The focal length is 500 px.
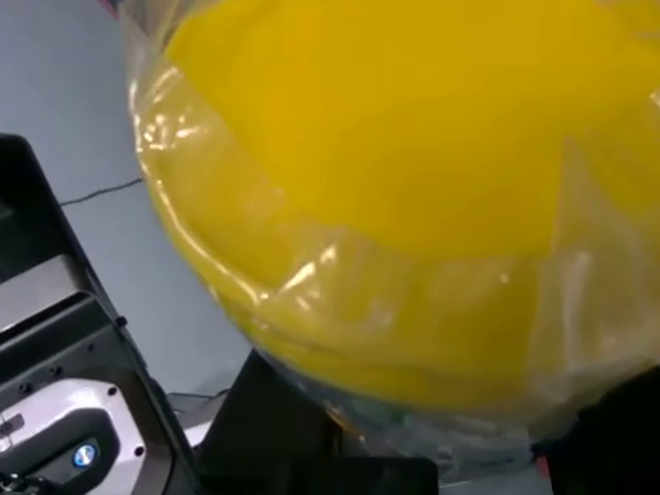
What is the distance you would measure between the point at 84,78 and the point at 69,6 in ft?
1.537

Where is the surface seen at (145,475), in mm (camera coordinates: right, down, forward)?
(-152, 191, 439)

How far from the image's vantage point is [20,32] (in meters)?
2.087

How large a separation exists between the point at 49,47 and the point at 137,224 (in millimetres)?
916

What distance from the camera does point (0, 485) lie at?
0.418m

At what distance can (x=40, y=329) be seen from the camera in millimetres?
486

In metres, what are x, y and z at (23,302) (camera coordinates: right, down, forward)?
(-0.277, 0.050, 0.493)

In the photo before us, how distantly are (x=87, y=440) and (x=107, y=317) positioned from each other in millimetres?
113

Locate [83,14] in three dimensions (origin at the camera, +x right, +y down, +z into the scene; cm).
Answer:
(-96.2, -91.9, 208.9)

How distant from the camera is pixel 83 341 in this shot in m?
0.500

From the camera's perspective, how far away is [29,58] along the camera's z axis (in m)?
1.995

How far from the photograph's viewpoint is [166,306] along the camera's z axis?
1.439 m

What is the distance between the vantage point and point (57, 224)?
0.550 metres

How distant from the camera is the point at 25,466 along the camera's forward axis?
43.8 cm

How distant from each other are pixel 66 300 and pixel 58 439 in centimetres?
12.1

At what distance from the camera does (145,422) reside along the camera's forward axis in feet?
1.507

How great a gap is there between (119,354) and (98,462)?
9.4 cm
